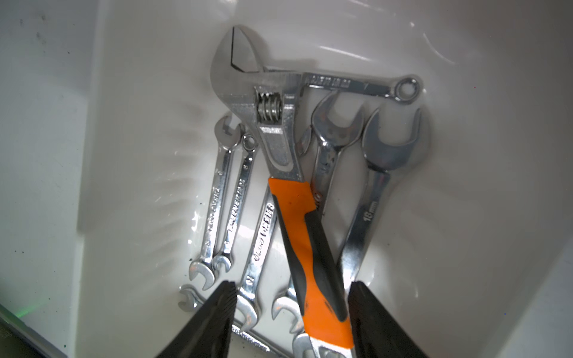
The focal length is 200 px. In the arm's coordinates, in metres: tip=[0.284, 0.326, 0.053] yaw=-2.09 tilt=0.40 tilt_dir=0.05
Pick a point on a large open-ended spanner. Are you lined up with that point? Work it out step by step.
Large open-ended spanner: at (370, 214)
Going straight down, the gripper lands at: (291, 280)
Gap right in the image ≈ 0.042 m
Gap up in the image ≈ 0.027 m
Image right, in the arm's axes = (cos(yaw), sin(yaw)) = (cos(-2.09), sin(-2.09)) = (-0.496, -0.868)
Image up, in the arm's axes = (-sin(yaw), cos(yaw)) = (0.868, -0.496)
Move = gap right × image right + gap up × image up = 0.042 × (-0.496, -0.868) + 0.027 × (0.868, -0.496) = (0.003, -0.050) m
Target = tip + move = (0.284, 0.326) + (0.003, -0.050) = (0.287, 0.276) m
Distance to move = √(0.003² + (-0.050)²) = 0.050 m
Lined up (within 0.02 m)? 0.050 ≥ 0.02, so no
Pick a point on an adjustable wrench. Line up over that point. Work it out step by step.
Adjustable wrench: at (272, 130)
Going straight down, the gripper lands at: (291, 280)
Gap right in the image ≈ -0.013 m
Gap up in the image ≈ 0.072 m
Image right, in the arm's axes = (cos(yaw), sin(yaw)) = (cos(-2.09), sin(-2.09)) = (-0.496, -0.868)
Image up, in the arm's axes = (-sin(yaw), cos(yaw)) = (0.868, -0.496)
Move = gap right × image right + gap up × image up = -0.013 × (-0.496, -0.868) + 0.072 × (0.868, -0.496) = (0.069, -0.024) m
Target = tip + move = (0.284, 0.326) + (0.069, -0.024) = (0.353, 0.302) m
Distance to move = √(0.069² + (-0.024)²) = 0.073 m
Lined up to begin with (within 0.02 m)? 0.073 ≥ 0.02, so no
